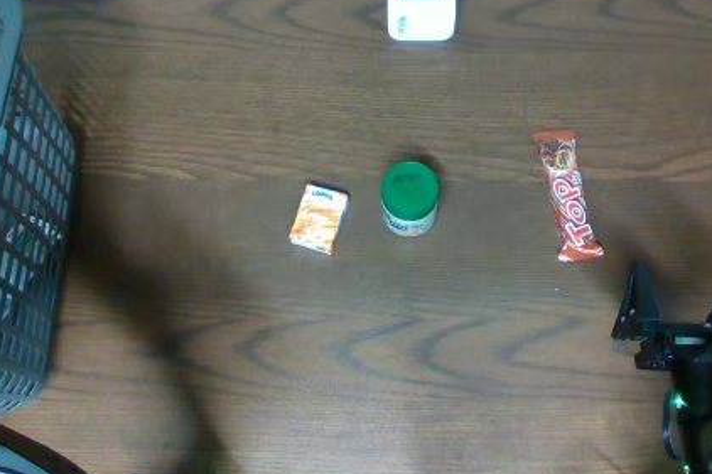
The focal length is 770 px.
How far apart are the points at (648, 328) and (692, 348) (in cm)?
4.1
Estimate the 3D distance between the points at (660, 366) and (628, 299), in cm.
7.0
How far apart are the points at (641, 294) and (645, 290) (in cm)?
0.6
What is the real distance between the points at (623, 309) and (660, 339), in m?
0.062
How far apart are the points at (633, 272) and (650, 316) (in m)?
0.069
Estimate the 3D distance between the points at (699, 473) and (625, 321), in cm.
15.2
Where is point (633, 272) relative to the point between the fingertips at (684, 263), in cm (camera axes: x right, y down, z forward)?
-5.3, 0.8, -0.9
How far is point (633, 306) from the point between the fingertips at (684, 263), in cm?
6.9
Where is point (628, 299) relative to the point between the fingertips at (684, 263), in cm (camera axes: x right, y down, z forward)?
-5.9, 3.4, -1.3
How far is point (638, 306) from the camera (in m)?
0.705
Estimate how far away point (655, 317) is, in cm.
69.4
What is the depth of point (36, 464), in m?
0.442
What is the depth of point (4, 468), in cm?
43.0
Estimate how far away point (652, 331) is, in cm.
70.4
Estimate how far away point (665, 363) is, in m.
0.725
